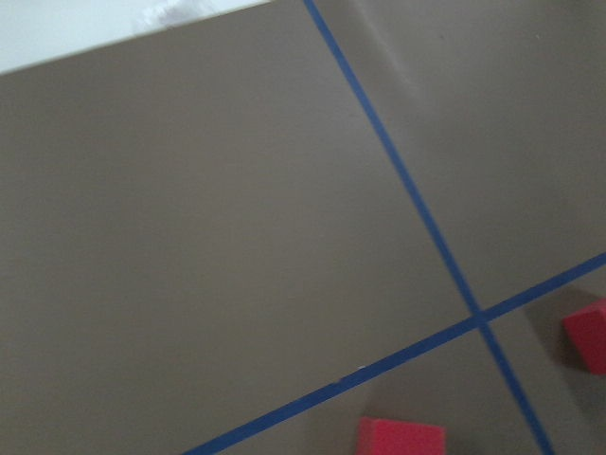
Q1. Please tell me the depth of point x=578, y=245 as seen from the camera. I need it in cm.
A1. 41.4 cm.

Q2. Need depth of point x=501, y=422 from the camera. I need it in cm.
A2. 35.3 cm.

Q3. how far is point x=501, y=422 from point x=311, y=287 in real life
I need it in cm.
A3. 18.6 cm.

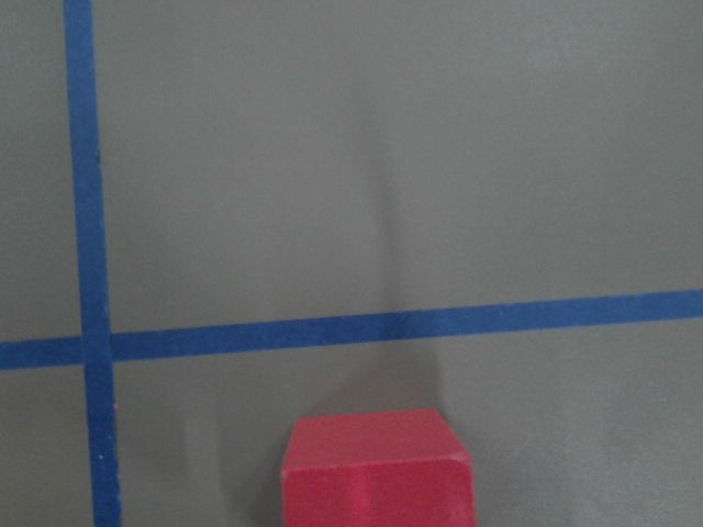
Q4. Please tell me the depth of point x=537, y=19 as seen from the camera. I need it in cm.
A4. 18.7 cm.

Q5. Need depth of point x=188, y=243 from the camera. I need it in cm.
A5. 18.4 cm.

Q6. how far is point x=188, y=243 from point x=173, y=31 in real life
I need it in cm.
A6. 7.8 cm.

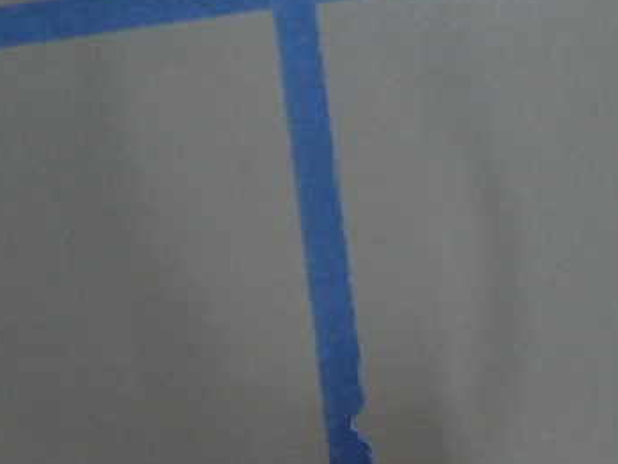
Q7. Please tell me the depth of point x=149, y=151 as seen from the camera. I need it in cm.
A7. 19.7 cm.

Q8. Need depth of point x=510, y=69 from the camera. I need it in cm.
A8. 19.3 cm.

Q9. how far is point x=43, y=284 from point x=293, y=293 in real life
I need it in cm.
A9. 5.9 cm.

